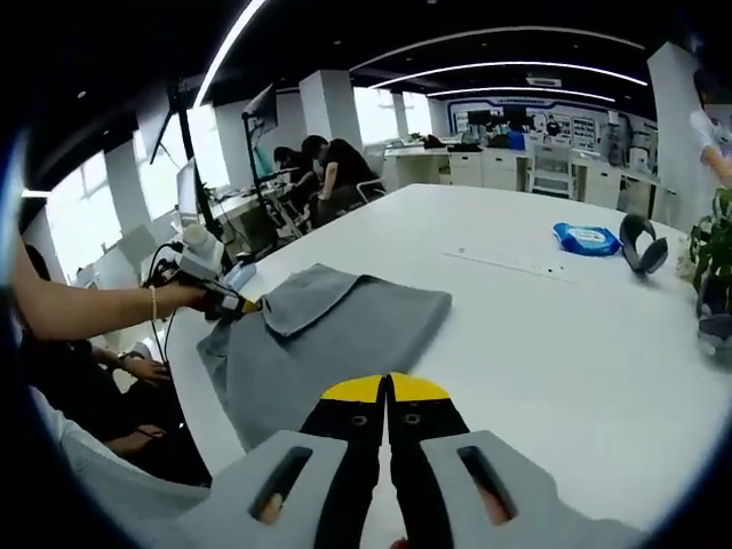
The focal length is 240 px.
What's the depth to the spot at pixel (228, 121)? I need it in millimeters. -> 3642 millimeters or so.
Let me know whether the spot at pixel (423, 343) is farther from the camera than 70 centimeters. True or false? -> false
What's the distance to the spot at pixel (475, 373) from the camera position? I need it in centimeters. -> Estimated at 25.2 centimeters.
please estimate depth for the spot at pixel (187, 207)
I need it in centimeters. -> Estimated at 61.9 centimeters.
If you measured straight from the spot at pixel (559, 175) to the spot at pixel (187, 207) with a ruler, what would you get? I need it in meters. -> Roughly 2.912 meters in a straight line.
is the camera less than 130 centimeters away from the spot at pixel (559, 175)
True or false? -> false
